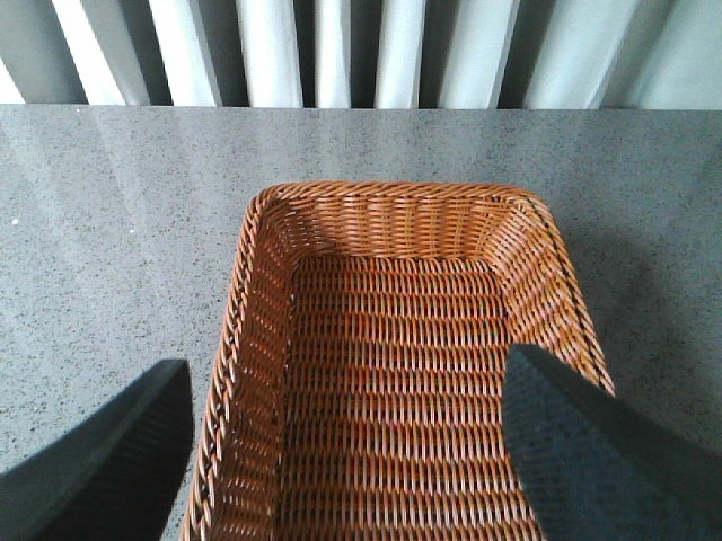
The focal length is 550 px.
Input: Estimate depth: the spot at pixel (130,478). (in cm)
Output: 8.1 cm
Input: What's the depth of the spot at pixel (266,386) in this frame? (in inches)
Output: 14.9 in
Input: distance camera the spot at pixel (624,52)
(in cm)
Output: 63.8 cm
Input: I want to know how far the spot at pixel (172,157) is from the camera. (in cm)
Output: 58.4 cm
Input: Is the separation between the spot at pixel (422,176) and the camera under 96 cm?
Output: yes
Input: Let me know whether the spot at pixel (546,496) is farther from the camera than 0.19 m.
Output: no
